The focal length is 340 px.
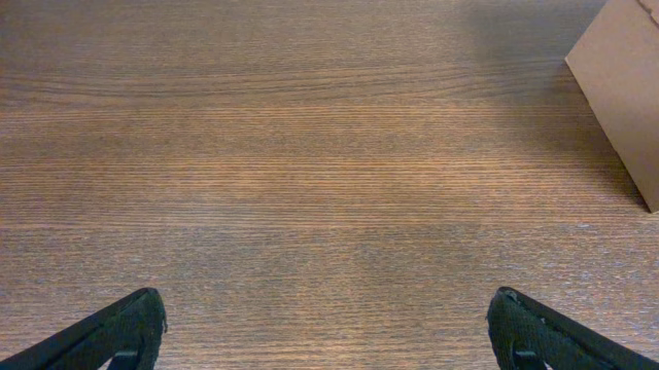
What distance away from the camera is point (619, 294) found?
0.583 ft

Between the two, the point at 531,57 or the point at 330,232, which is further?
the point at 531,57

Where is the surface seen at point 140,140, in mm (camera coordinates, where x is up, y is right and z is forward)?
(33, -136, 238)

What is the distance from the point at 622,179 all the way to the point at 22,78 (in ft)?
1.477

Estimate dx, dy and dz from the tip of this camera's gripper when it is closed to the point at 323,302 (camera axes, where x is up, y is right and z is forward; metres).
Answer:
(-0.030, -0.003, 0.086)

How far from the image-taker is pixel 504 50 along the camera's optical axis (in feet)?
0.882

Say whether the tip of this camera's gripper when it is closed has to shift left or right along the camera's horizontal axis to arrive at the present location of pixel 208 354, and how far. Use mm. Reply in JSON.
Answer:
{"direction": "left", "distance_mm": 62}

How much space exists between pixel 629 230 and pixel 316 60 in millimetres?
239

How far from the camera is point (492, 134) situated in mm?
230

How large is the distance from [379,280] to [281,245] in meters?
0.060

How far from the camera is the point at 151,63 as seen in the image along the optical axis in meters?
0.275

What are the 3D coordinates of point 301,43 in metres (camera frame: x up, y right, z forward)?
(0.120, -0.025, 0.280)

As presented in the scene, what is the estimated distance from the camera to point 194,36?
0.290 meters

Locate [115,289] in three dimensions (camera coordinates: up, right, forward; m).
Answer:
(-0.059, -0.122, 0.188)

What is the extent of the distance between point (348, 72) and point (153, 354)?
0.747 ft

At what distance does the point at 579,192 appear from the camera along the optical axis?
0.207 m

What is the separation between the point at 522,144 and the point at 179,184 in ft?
0.759

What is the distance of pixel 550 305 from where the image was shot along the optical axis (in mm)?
176

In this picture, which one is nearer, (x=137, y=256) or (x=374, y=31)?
(x=137, y=256)

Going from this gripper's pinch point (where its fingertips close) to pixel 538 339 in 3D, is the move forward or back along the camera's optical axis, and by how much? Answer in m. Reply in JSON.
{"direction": "back", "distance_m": 0.021}

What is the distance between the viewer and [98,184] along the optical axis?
22.1cm

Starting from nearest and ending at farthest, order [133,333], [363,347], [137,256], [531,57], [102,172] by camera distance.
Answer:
1. [133,333]
2. [363,347]
3. [137,256]
4. [102,172]
5. [531,57]

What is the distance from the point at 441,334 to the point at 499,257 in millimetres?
56

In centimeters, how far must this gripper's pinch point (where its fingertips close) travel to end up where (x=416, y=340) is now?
9.9

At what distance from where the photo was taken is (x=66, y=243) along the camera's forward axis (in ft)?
0.664

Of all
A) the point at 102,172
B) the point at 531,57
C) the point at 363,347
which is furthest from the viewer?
the point at 531,57

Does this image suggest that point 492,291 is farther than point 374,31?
No
